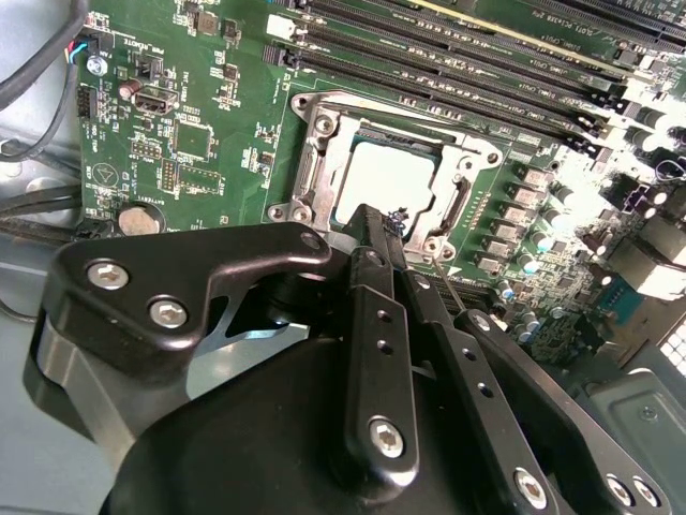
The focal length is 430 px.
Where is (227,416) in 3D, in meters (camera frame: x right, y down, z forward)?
(-0.017, 0.024, 0.064)

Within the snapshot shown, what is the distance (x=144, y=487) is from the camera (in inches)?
2.03

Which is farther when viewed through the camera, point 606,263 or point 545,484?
point 606,263

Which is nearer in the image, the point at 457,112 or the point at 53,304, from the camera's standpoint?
the point at 53,304

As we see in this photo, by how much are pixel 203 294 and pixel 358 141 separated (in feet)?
0.436

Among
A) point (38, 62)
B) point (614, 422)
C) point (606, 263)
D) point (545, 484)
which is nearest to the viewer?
point (545, 484)

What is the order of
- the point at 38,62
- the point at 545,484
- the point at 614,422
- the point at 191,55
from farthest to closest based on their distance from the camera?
the point at 614,422 > the point at 191,55 > the point at 38,62 > the point at 545,484

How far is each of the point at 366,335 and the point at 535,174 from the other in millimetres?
157

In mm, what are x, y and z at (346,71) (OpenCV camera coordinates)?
(2, -78, 180)

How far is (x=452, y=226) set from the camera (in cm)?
21.6

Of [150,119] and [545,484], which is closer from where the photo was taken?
[545,484]

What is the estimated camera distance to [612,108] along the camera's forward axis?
181 millimetres

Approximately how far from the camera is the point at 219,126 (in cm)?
19.3

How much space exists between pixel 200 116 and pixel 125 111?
3.4 cm

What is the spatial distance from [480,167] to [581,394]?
0.454ft

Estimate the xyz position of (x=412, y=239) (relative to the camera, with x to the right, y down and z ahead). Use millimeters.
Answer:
(36, -8, 219)

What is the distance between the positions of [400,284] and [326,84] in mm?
108

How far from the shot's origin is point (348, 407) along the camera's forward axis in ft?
0.220

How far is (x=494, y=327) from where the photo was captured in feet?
0.390

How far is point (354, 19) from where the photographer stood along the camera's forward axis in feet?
0.552

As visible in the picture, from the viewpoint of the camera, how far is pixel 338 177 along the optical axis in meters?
0.201

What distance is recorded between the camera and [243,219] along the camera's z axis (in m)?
0.219

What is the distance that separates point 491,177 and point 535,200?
27 millimetres
